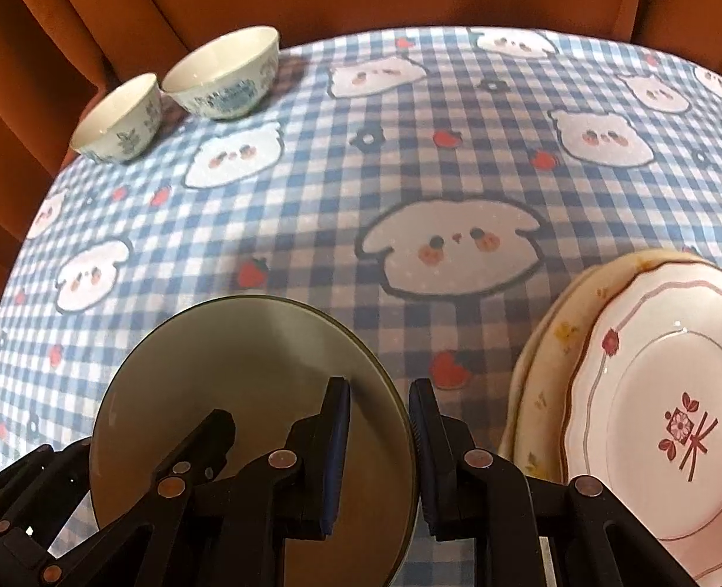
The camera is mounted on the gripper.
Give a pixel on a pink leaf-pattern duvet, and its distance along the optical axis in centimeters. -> I can't tell, because I don't see any pink leaf-pattern duvet.
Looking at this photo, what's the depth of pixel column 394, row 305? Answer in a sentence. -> It's roughly 20.7 centimetres from the lens.
